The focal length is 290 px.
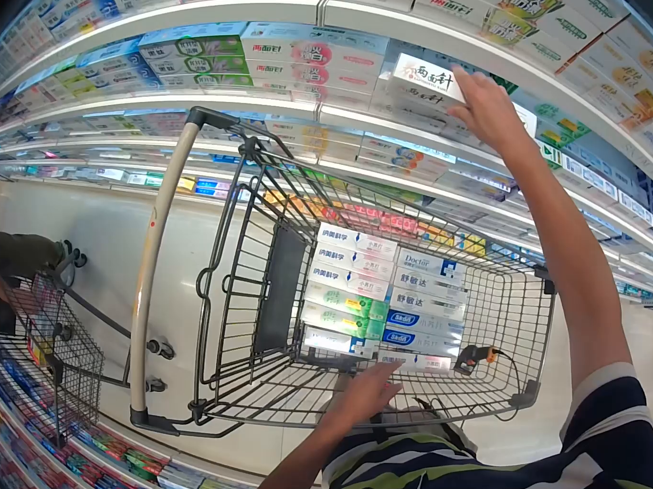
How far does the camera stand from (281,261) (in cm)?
64.2

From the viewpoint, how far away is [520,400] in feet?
1.668

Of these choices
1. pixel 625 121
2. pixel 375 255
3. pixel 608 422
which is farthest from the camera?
pixel 375 255

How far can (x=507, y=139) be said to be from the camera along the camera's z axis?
0.921 ft

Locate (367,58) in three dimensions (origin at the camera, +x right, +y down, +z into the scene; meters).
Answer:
(0.047, -0.282, 0.376)

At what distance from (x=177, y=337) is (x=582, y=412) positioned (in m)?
1.742

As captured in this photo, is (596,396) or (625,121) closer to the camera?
(596,396)

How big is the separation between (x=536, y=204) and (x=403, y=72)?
0.772ft

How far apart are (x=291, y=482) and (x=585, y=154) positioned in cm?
90.9

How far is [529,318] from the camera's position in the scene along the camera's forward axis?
2.073 feet

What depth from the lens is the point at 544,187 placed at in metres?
0.254

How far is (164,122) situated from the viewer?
68.8cm

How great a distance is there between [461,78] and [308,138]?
43.3 centimetres

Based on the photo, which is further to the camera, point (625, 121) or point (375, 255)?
point (375, 255)

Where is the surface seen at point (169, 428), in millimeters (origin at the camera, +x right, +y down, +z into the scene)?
(-272, 281, 355)

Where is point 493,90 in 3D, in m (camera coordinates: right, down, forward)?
(0.200, -0.204, 0.292)

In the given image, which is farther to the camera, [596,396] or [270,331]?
[270,331]

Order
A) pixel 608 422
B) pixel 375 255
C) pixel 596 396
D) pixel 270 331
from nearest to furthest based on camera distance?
pixel 608 422 → pixel 596 396 → pixel 270 331 → pixel 375 255

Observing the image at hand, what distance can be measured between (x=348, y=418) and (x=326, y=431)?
4.2 cm

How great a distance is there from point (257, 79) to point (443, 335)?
2.699ft

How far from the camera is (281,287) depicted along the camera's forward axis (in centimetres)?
66.4

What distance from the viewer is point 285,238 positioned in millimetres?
636

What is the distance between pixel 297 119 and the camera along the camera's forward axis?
61.2cm
